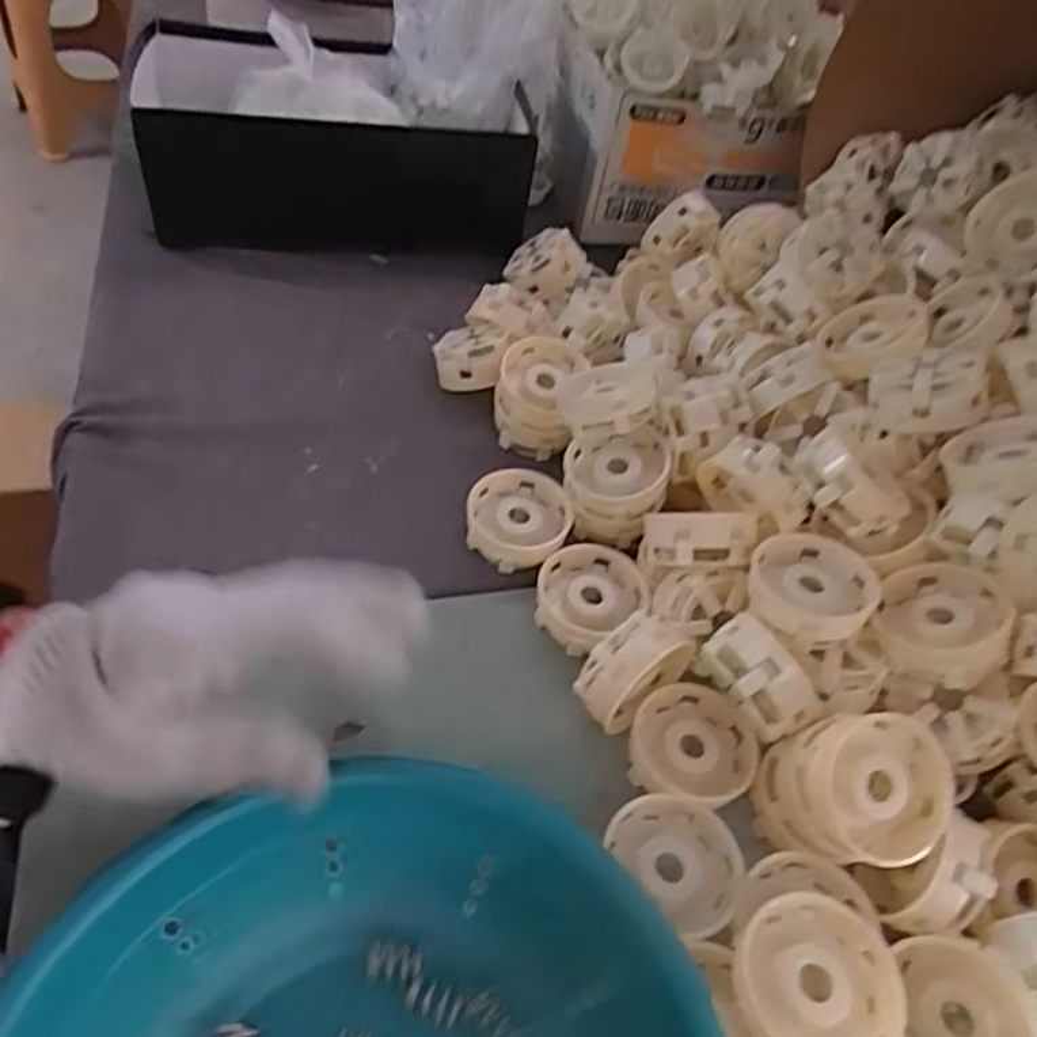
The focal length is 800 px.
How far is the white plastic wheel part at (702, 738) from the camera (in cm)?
43.9
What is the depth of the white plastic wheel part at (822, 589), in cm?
44.7
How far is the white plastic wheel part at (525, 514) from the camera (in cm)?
52.8
